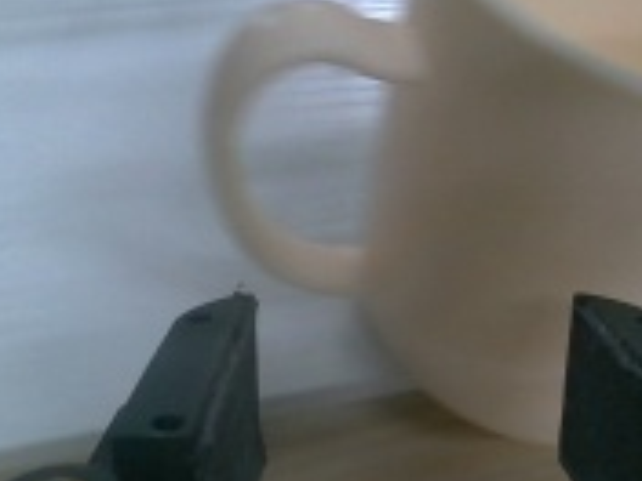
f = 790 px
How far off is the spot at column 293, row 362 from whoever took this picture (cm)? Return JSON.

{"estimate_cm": 16.9}

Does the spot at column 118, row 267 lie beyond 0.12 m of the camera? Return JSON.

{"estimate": true}

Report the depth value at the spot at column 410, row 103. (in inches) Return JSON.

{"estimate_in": 5.3}

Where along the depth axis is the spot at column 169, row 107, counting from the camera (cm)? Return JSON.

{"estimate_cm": 21.5}

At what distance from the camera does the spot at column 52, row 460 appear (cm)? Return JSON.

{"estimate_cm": 15.6}

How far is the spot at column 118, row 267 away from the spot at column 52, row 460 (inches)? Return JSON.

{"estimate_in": 1.8}

